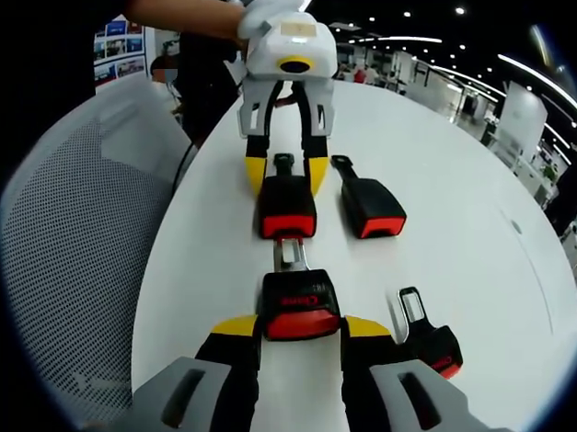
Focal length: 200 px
**Based on this photo, what's the distance between the point at (x=389, y=85) and the point at (x=382, y=78), in cm? Just the number.**
28.3

**Estimate depth: the point at (x=331, y=344). I need it in cm. Just the number.**
11.5

**i need the depth for the point at (x=314, y=189)
I need it in cm. Just the number.**
21.0

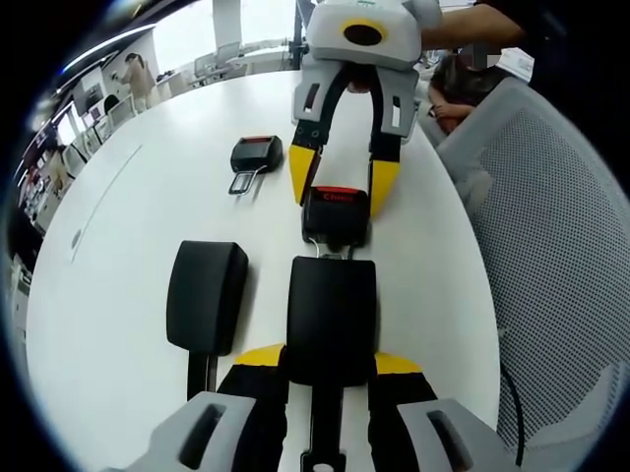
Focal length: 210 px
**Based on this photo, what's the distance between the point at (x=313, y=161) and the point at (x=361, y=104), in cm? Just the number.**
26.4

**Estimate depth: the point at (x=252, y=384). I need it in cm. Just the number.**
6.8

**i need the depth for the point at (x=361, y=104)
I need it in cm. Just the number.**
31.1

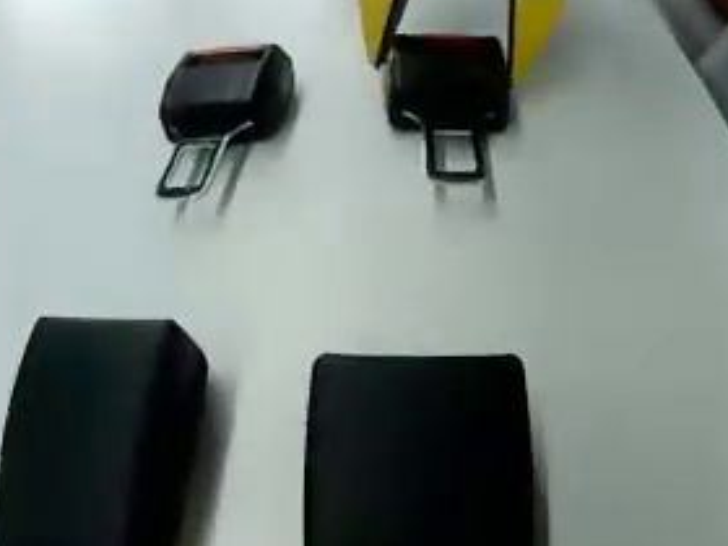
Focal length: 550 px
**Based on this photo, what's the distance between the point at (x=612, y=237) and the point at (x=136, y=131), in cm? Just the number.**
20.9

**Estimate depth: the point at (x=586, y=55). I need it in cm. Just the number.**
25.3

**i need the depth for the point at (x=666, y=445)
I need it in cm. Just the number.**
13.5

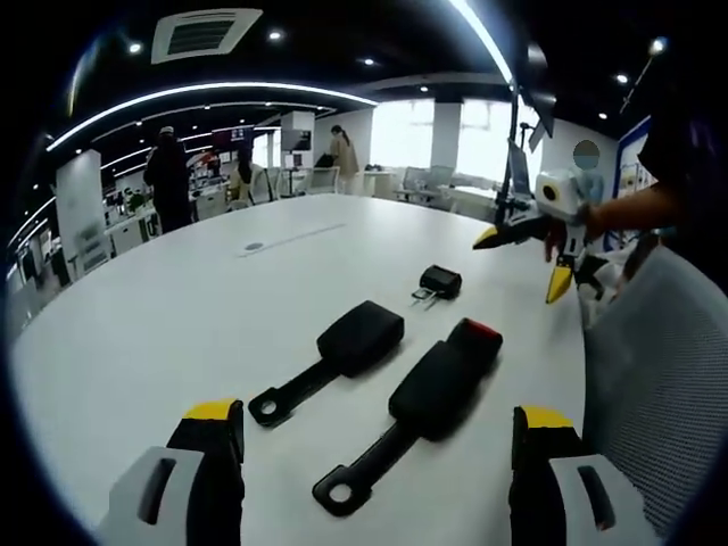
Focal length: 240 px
**Based on this photo, what's the distance between the point at (x=502, y=349) and the point at (x=190, y=148), in cm? Just the number.**
652.4

**Estimate depth: the point at (x=337, y=236). I need it in cm. Just the number.**
51.8

**i need the depth for the point at (x=378, y=102)
I need it in cm. Just the number.**
400.8

